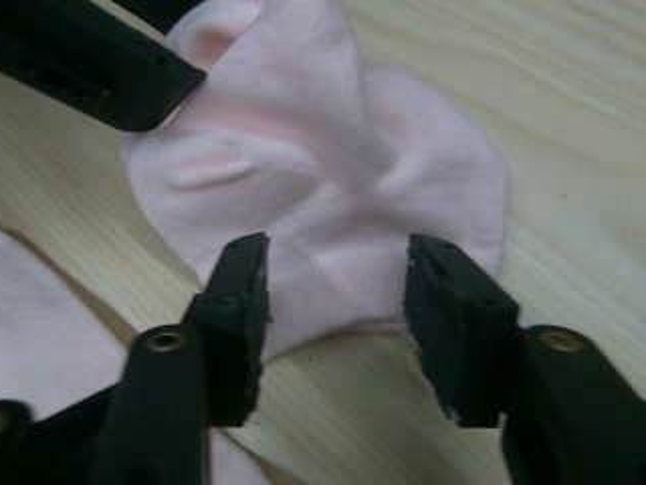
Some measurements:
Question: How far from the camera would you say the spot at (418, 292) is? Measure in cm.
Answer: Around 8.7 centimeters.

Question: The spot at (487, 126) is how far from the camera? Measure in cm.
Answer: Depth: 13.2 centimeters.

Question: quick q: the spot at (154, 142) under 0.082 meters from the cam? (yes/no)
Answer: no

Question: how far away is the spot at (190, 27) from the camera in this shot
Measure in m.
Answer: The depth is 0.108 meters.

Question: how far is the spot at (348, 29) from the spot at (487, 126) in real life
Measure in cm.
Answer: My estimate is 5.9 centimeters.

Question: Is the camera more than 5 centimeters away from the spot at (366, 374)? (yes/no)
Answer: yes

